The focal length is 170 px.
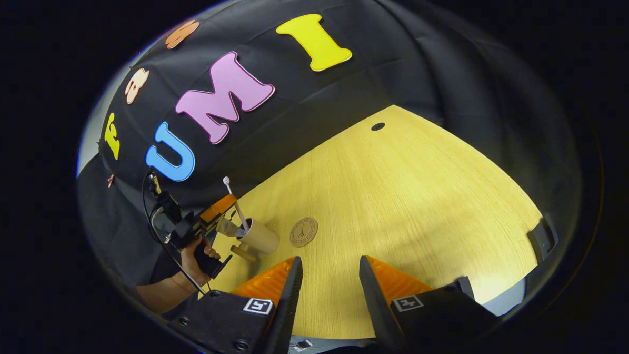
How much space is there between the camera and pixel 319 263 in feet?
0.92

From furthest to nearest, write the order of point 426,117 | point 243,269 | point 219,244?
point 219,244
point 426,117
point 243,269

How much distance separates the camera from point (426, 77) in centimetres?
41.8

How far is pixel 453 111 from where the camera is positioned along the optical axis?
40.3cm

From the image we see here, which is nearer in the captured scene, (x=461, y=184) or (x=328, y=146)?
(x=461, y=184)

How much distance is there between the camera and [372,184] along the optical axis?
351mm

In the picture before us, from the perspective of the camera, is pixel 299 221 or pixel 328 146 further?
pixel 328 146

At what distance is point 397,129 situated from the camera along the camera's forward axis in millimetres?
441

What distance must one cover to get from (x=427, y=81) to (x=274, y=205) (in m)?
0.79

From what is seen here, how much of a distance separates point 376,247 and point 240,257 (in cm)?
46.8

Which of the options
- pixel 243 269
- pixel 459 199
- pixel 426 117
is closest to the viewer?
pixel 459 199

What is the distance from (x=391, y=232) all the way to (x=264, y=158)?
64.5 cm

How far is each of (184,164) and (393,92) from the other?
3.389 feet

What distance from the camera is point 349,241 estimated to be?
27.7 centimetres

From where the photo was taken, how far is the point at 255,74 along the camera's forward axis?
18.92 inches

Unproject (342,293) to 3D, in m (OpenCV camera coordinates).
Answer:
(0.042, 0.204, 0.200)

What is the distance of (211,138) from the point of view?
623 millimetres

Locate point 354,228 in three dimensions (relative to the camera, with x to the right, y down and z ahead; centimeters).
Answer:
(7.5, 10.9, 29.4)

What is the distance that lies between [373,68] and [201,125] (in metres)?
0.74

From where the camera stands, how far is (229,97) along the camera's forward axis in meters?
0.53

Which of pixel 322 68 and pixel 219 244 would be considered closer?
pixel 322 68

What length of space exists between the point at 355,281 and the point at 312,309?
101 mm

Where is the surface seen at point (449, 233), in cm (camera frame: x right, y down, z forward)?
(18.7, 8.6, 16.4)
